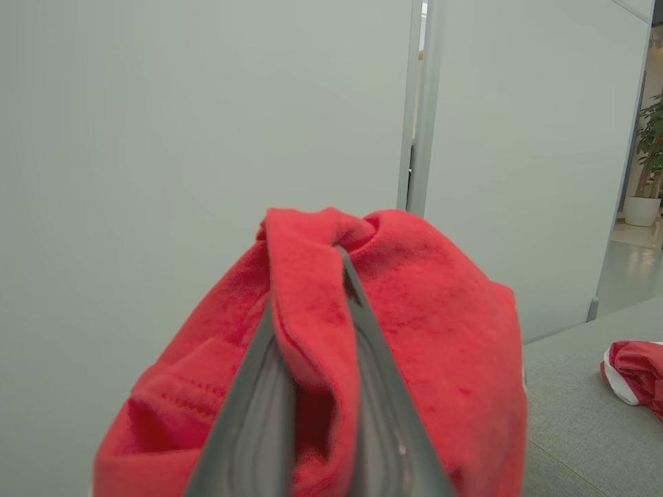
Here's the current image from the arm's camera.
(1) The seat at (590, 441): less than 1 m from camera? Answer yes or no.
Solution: yes
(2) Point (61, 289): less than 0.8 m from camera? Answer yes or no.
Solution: yes
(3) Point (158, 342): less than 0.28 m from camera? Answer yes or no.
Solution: no
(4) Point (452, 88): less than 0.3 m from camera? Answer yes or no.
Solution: no
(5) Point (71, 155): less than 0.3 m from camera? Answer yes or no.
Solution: no
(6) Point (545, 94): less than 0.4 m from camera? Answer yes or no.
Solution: no
